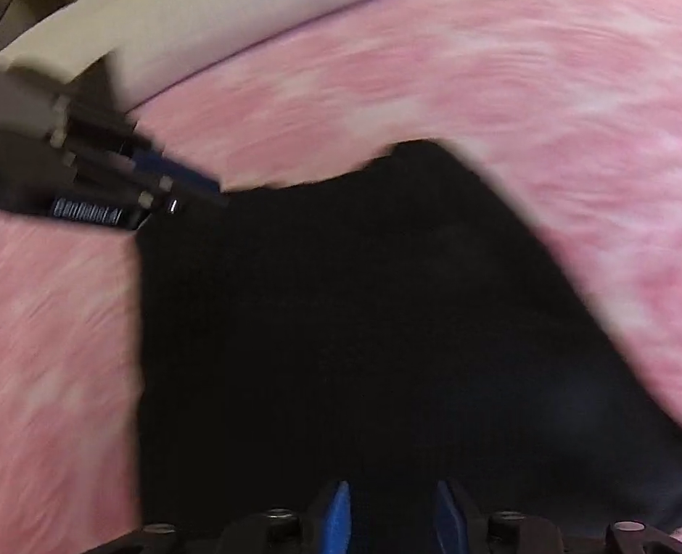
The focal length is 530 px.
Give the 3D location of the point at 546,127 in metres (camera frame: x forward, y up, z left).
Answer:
(0.402, 0.124, -0.161)

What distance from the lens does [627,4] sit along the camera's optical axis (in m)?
0.490

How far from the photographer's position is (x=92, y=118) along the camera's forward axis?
0.862 ft

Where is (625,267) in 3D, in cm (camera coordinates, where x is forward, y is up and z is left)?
(30.0, 1.1, -17.3)

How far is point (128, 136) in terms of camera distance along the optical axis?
282mm

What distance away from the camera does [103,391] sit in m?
0.384

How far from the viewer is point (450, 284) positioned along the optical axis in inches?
11.86

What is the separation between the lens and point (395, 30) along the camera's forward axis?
586 millimetres

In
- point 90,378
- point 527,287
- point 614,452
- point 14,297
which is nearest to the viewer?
point 614,452

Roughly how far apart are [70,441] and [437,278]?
296 mm

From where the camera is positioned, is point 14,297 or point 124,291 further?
point 14,297

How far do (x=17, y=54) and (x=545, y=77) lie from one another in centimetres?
91.7

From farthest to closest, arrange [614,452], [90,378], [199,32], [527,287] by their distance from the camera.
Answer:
[199,32] > [90,378] > [527,287] > [614,452]

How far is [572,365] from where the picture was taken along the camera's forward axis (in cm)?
24.0

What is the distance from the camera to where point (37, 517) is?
329mm

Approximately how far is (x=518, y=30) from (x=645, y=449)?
0.459 metres

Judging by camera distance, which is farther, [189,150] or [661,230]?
[189,150]

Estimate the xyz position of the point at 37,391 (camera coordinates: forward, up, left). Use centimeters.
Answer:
(42.4, -9.1, 27.4)

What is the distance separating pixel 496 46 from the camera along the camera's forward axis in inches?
19.61

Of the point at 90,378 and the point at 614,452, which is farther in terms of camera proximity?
the point at 90,378

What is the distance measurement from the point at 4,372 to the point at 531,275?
0.488m

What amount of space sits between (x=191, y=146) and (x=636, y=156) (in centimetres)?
44.2

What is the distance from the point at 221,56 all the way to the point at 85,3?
1.376ft
